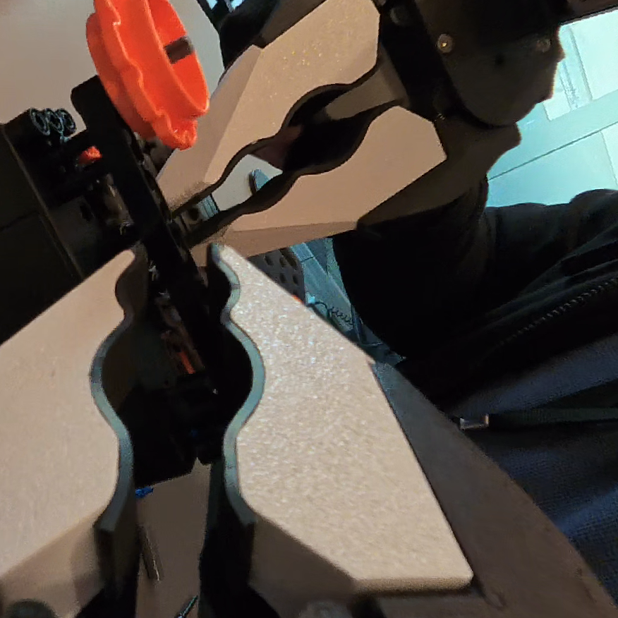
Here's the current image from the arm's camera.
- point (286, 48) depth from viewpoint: 170 mm
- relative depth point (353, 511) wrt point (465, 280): -320 mm
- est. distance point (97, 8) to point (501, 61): 140 mm
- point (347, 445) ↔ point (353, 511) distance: 11 mm
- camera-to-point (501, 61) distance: 206 mm
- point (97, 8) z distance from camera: 113 mm
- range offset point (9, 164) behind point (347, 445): 44 mm
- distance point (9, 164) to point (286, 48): 88 mm
